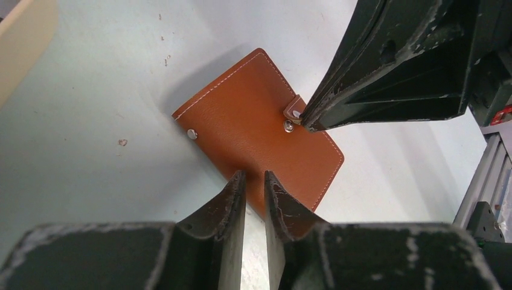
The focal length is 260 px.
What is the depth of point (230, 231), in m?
0.07
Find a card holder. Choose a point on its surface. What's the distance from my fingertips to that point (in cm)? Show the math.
Where the fingertips would meet: pixel (254, 177), depth ≈ 14.9 cm
Card holder: pixel (253, 127), depth ≈ 16.7 cm
Forward = object depth - fingertip depth = 16.7 - 14.9 = 1.8 cm
Right of the fingertips ≈ -0.1 cm
Down from the fingertips ≈ -3.0 cm
Straight-line distance = sqrt(forward^2 + right^2 + down^2) = sqrt(1.8^2 + (-0.1)^2 + (-3.0)^2) = 3.5 cm
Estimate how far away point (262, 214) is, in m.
0.17
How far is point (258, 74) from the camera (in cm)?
17.3
